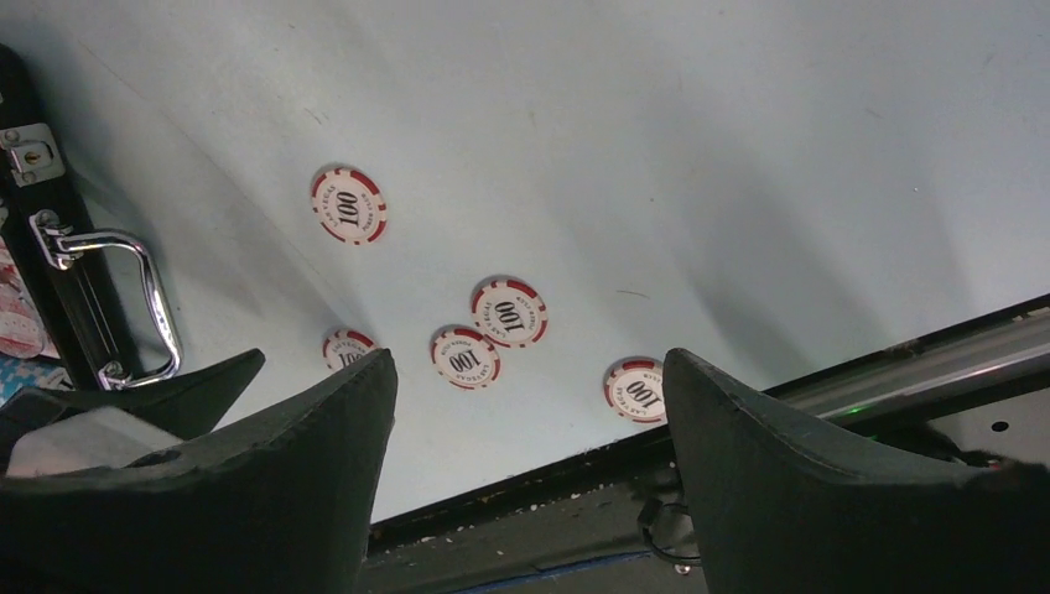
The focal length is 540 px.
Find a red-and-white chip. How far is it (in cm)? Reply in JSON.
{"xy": [344, 192], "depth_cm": 26.3}
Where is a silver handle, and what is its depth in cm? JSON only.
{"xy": [63, 246], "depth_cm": 28.7}
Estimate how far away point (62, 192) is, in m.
0.29
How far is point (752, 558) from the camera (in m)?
0.09
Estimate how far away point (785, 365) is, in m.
0.26
